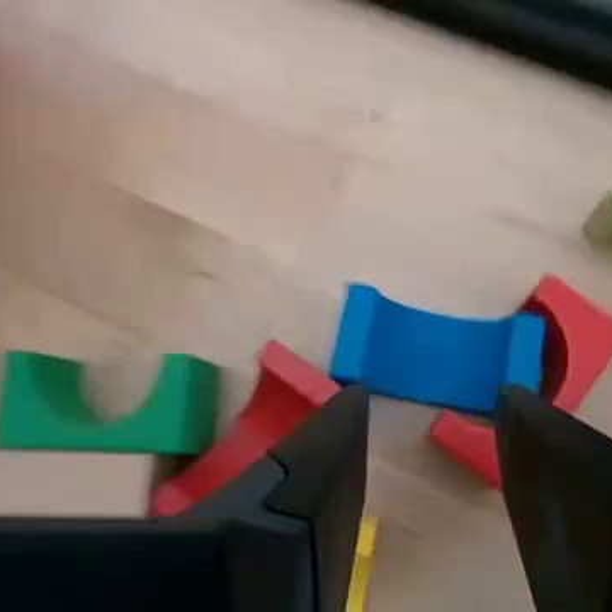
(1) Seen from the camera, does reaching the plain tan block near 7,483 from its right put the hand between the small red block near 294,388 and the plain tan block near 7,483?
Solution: yes
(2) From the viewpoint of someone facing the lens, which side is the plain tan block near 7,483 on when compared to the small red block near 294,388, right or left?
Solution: right
